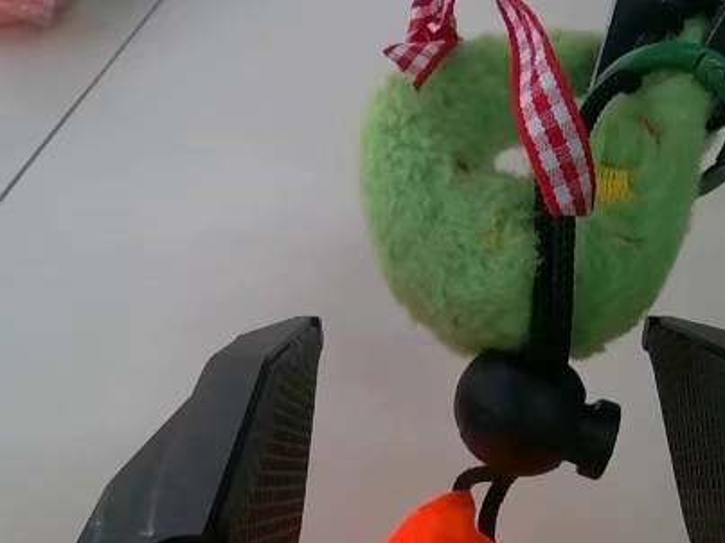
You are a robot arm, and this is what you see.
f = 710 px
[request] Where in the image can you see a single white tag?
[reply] single white tag not visible
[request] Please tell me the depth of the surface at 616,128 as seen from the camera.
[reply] 9.0 cm
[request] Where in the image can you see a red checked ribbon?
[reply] 545,94
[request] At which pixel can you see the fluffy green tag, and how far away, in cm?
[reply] 508,231, 8.7 cm
